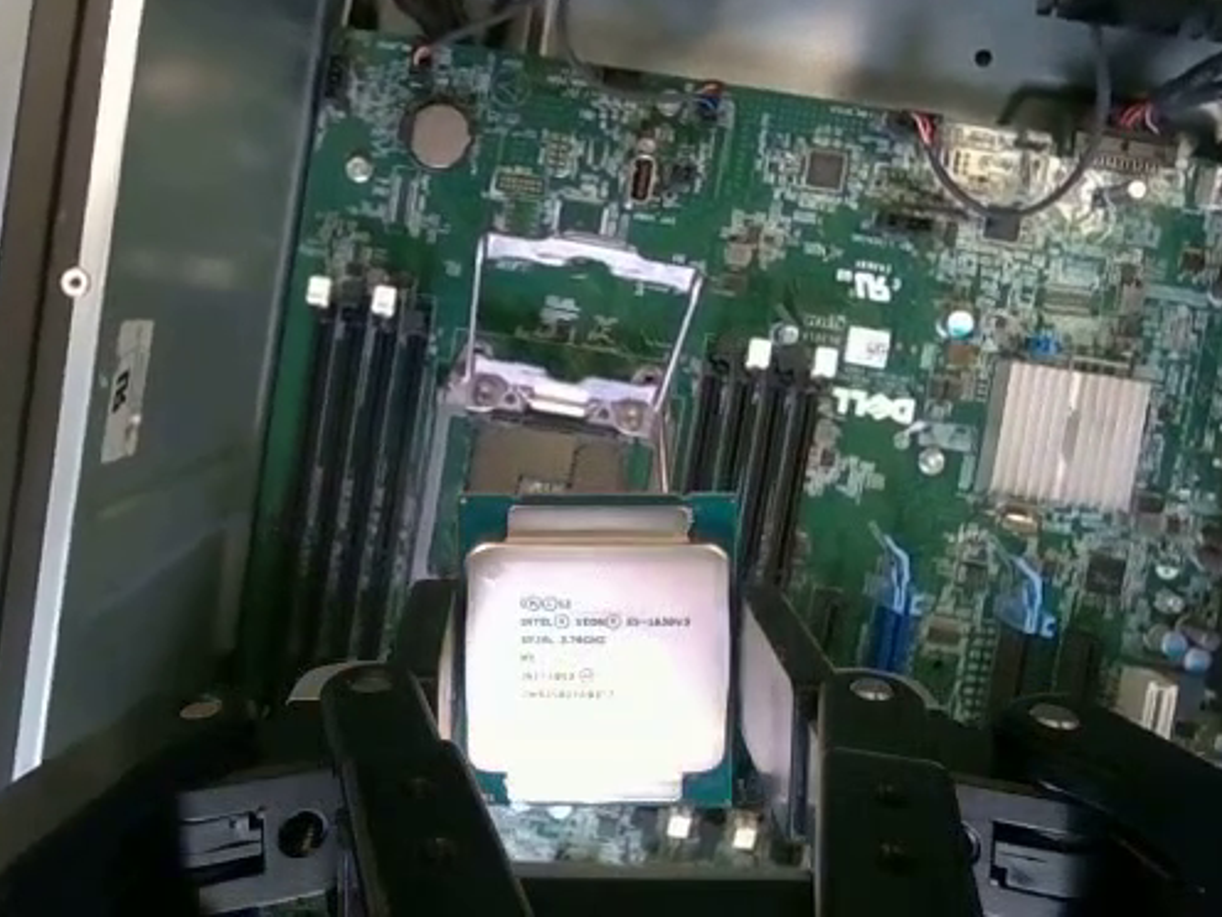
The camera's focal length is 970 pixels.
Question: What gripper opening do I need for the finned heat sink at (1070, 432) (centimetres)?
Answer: Around 4.7 centimetres

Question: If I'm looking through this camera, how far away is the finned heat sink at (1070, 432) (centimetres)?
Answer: Around 29.5 centimetres

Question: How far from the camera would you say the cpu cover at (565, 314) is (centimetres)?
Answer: Around 31.0 centimetres

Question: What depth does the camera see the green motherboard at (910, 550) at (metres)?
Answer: Around 0.308 metres

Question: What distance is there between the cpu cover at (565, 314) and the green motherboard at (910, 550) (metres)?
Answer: Around 0.134 metres

